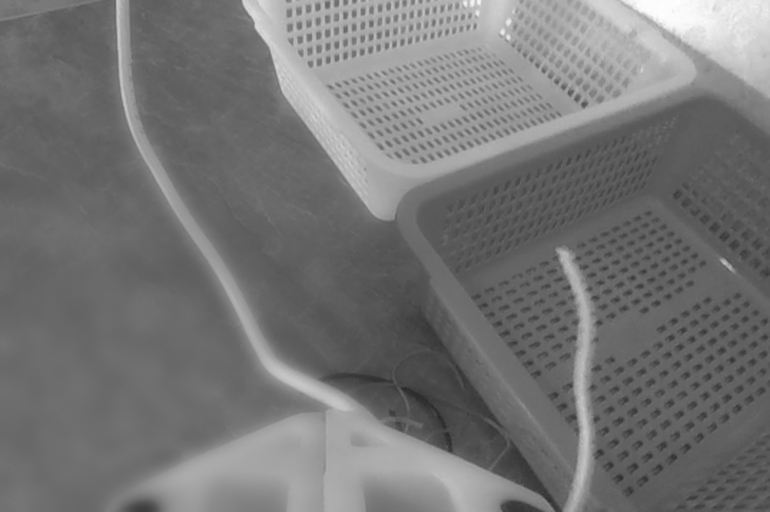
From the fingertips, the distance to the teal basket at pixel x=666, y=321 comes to 44.6cm.
